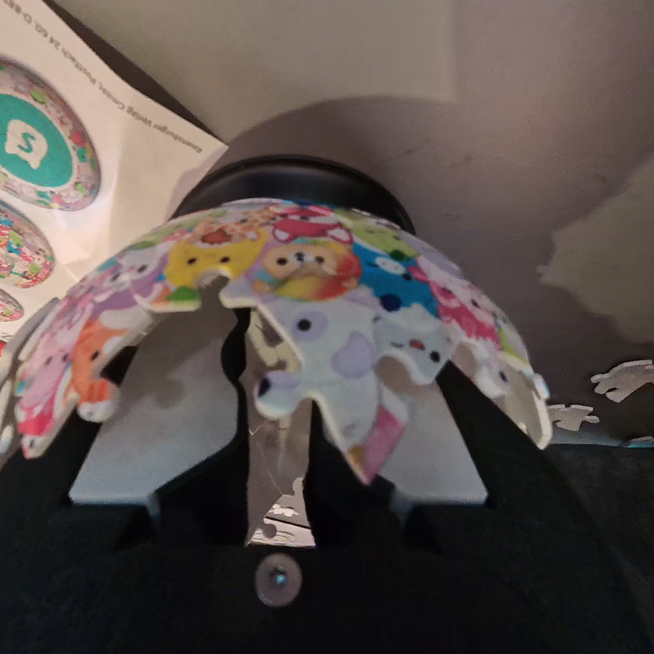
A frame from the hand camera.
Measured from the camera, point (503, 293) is 0.160 m away.
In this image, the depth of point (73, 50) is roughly 0.083 m.
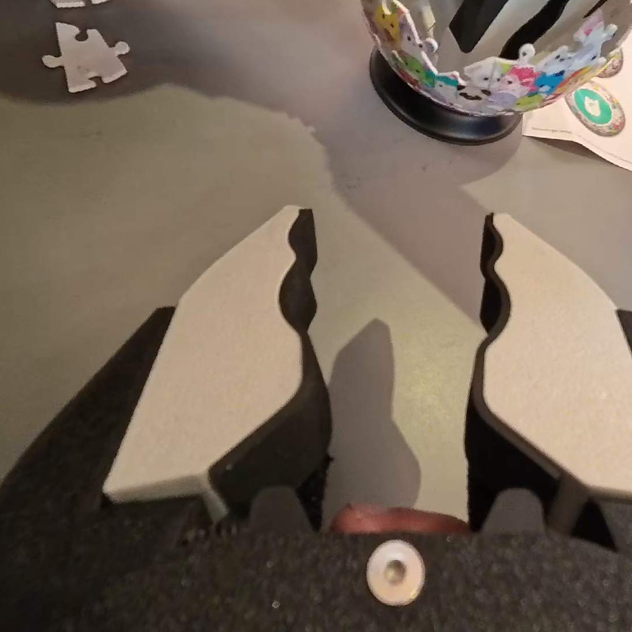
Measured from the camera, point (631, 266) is 0.208 m away.
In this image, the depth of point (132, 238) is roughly 0.192 m.
